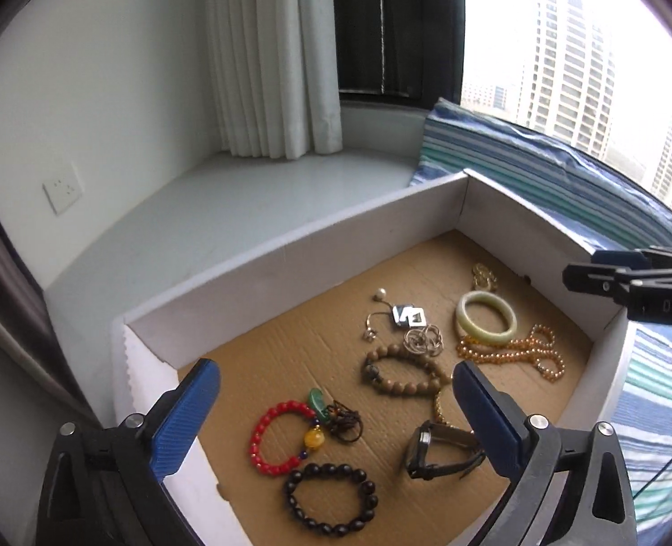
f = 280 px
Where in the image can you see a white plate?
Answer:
I can't find the white plate in this picture.
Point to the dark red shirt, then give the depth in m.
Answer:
I can't spot any dark red shirt.
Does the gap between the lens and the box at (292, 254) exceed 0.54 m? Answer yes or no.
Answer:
no
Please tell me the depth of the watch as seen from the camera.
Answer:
Maybe 0.184 m.
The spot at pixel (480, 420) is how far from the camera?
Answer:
I'd say 0.077 m.
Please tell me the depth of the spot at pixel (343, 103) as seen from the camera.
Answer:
The camera is 0.627 m from the spot at pixel (343, 103).
